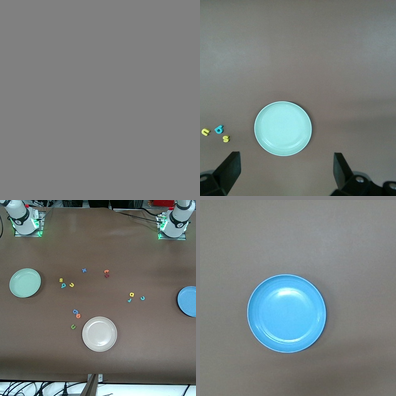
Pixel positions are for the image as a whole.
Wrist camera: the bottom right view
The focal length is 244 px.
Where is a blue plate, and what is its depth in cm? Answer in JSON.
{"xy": [287, 314], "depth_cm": 62.8}
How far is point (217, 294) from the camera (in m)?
0.633
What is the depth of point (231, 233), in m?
0.611
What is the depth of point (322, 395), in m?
0.665
